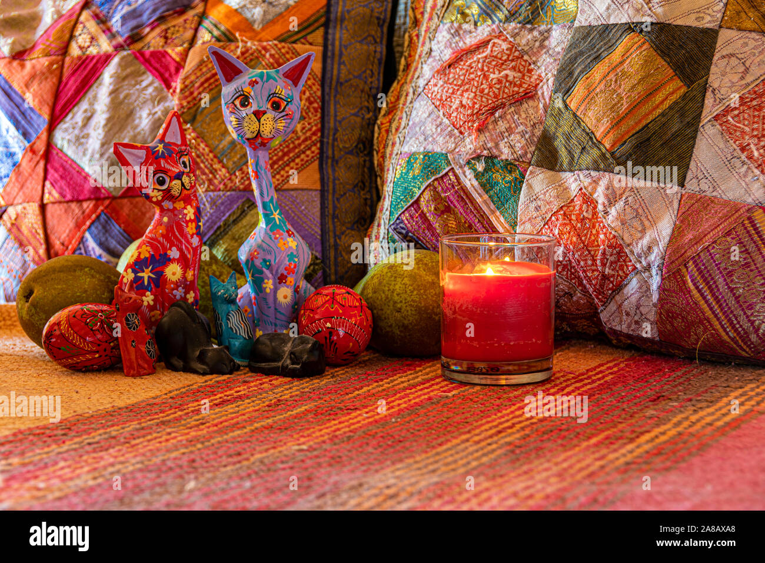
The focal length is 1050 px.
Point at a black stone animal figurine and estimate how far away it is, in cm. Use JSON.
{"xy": [190, 343], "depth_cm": 68.4}
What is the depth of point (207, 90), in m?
0.83
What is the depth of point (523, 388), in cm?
64.4
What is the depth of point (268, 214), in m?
0.70
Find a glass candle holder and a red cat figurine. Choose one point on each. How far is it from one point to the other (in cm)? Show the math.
Glass candle holder: pixel (497, 308), depth: about 64.5 cm
Red cat figurine: pixel (170, 221), depth: about 69.9 cm
Gap in the image plane: about 21.8 cm
Depth gap = 69.9 - 64.5 = 5.4 cm
Distance = sqrt(gap in the image plane^2 + depth gap^2) = sqrt(21.8^2 + 5.4^2) = 22.5 cm
